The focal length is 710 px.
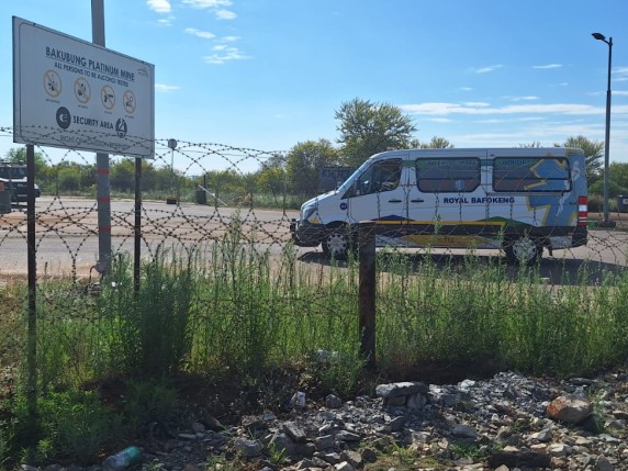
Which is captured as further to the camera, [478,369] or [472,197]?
[472,197]

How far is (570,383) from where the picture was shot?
5.84 meters

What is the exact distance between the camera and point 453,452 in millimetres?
4578

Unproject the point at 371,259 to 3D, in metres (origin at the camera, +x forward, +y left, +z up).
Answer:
(5.81, -0.47, -0.20)

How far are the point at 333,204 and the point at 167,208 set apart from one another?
18.4 meters

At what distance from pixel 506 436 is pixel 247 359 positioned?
6.70ft

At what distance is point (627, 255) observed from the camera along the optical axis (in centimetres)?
688

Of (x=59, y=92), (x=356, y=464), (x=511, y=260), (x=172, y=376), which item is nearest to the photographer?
(x=356, y=464)

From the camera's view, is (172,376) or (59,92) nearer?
(172,376)

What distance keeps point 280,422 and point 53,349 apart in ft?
5.63

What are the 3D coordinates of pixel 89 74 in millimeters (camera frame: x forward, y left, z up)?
(6872, 2141, 1544)

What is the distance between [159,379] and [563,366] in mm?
3369

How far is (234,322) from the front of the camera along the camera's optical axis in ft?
18.6

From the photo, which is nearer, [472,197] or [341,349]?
[341,349]

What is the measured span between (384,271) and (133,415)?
2769 mm

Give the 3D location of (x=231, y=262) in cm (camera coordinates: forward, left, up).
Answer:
(587, 68, -22)

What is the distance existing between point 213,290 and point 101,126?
234 cm

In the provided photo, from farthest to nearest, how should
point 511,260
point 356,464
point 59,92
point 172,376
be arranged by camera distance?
1. point 511,260
2. point 59,92
3. point 172,376
4. point 356,464

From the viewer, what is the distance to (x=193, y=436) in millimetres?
4802

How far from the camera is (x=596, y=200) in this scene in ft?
125

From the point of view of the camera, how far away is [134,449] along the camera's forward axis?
4.48 m

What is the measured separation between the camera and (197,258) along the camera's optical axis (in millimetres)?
6129

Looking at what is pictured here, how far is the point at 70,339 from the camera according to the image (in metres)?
5.36
